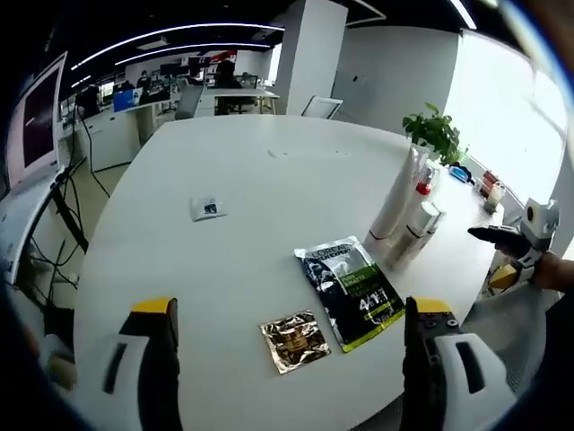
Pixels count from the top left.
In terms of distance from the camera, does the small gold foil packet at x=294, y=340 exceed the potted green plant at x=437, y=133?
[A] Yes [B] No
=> B
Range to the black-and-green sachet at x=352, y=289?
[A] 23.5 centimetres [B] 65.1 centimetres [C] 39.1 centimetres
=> A
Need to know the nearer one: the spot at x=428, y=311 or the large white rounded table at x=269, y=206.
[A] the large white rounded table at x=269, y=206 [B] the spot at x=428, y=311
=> B
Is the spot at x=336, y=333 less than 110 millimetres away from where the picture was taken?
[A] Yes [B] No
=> B
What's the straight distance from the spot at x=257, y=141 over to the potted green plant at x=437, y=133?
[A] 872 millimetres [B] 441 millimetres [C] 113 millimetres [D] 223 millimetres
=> A
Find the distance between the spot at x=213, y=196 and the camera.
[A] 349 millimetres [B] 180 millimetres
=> A
